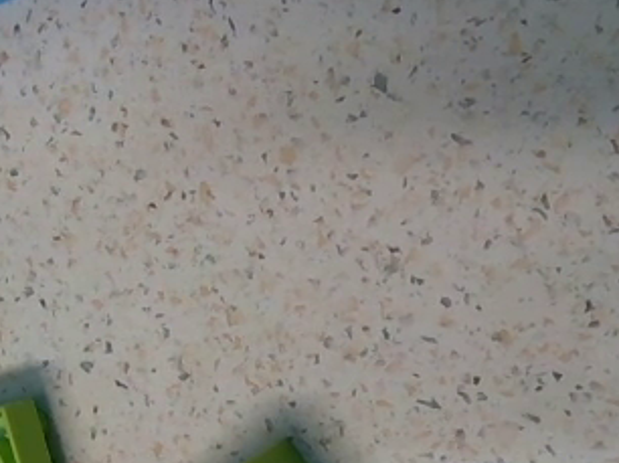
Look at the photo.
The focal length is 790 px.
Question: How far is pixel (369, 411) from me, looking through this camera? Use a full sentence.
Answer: The camera is separated from pixel (369, 411) by 175mm.

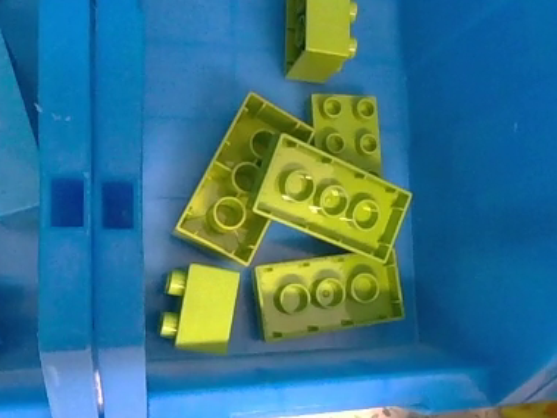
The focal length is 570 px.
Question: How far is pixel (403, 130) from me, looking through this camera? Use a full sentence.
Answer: The camera is separated from pixel (403, 130) by 277mm.

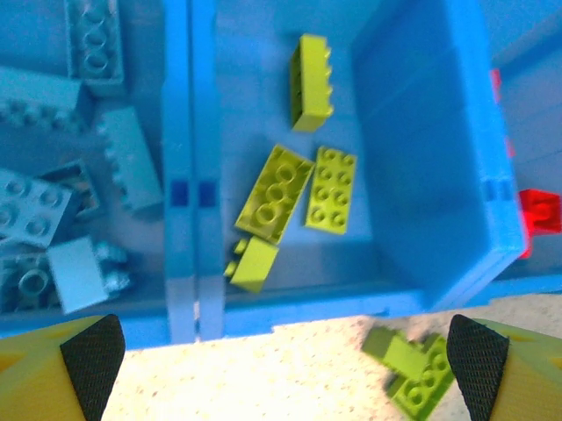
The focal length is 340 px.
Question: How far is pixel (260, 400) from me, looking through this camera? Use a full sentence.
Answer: The camera is separated from pixel (260, 400) by 232mm.

